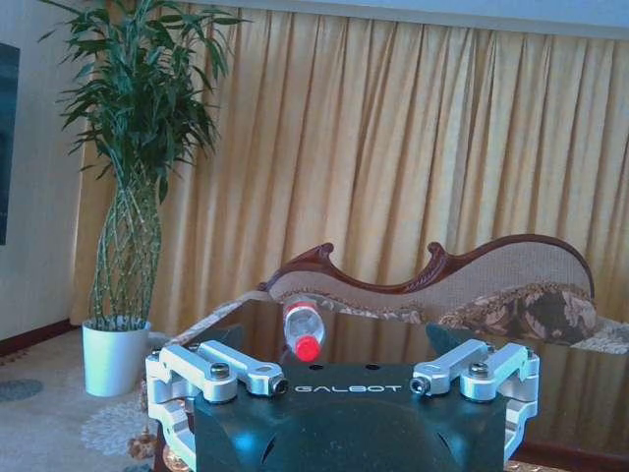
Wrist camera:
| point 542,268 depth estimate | 1.89 m |
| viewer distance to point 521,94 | 2.46 m |
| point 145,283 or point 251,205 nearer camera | point 145,283 |
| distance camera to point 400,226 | 2.53 m |
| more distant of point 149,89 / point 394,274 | point 394,274 |
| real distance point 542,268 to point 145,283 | 2.02 m |
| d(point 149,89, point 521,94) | 2.21 m |
